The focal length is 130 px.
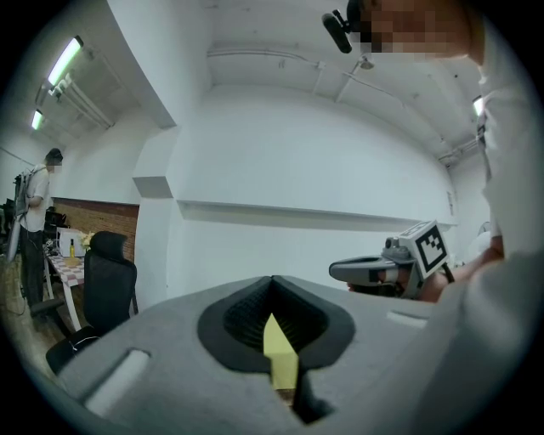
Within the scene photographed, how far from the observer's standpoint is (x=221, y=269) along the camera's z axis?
1058mm

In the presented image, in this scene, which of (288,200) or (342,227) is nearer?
(288,200)

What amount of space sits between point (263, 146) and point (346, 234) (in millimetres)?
1181

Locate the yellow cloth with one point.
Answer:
[279, 353]

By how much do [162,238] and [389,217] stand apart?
7.306 ft

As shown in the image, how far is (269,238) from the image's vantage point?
1.133 m

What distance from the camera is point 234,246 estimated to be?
1100mm

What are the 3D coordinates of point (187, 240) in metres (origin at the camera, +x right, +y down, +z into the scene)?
(-0.789, 0.244, 1.075)

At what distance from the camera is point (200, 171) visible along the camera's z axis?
102.0 centimetres

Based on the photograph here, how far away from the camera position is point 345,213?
110.7cm

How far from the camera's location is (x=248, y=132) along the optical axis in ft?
3.677

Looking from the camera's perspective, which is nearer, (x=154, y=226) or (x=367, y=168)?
(x=154, y=226)

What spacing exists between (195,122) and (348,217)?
6.338ft

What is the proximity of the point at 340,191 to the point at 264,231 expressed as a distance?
0.786 metres

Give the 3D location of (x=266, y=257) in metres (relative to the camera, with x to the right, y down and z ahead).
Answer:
(-0.042, 0.373, 1.105)

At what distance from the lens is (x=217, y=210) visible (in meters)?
1.140

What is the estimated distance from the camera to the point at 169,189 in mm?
880
